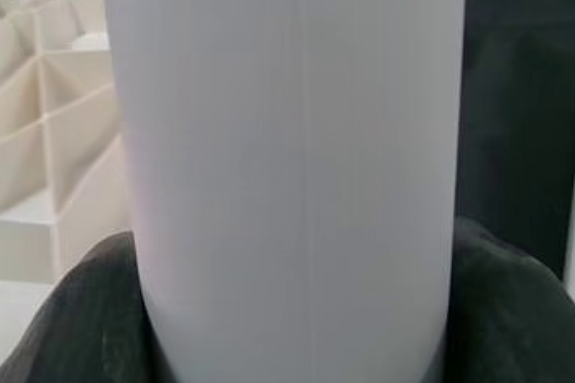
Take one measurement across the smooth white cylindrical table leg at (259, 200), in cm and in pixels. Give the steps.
True span: about 3.3 cm
Endpoints: (133, 200), (452, 200)
Apparent span = 452 - 133 = 319 px
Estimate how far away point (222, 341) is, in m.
0.066
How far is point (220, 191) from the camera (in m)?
0.061
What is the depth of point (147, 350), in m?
0.074
